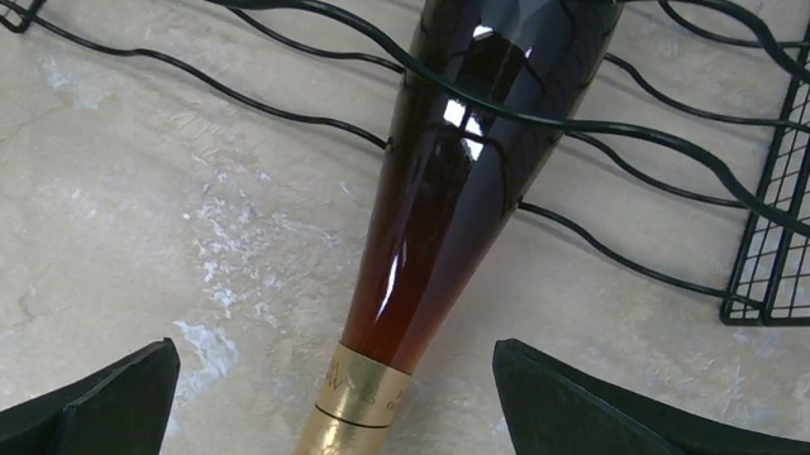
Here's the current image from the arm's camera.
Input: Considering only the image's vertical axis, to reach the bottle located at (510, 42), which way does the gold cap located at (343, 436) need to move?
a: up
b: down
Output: a
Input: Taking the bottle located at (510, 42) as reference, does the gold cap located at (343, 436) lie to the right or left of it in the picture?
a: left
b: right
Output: a
